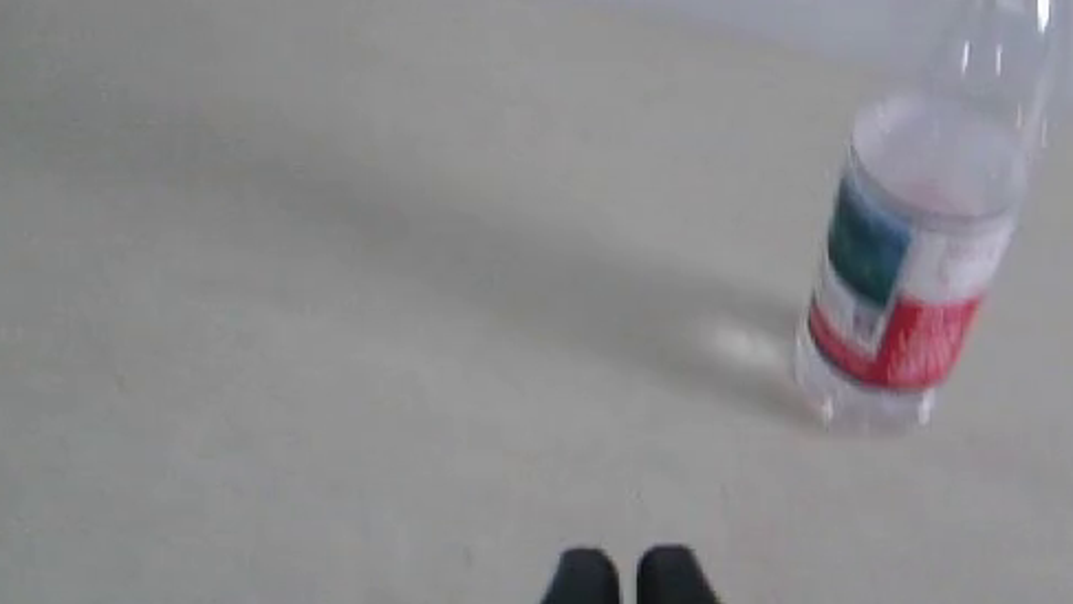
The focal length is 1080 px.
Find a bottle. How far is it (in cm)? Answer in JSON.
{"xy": [928, 225], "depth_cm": 38.1}
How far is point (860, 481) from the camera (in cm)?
46.0
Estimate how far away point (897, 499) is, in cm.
45.6
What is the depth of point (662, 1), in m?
0.626
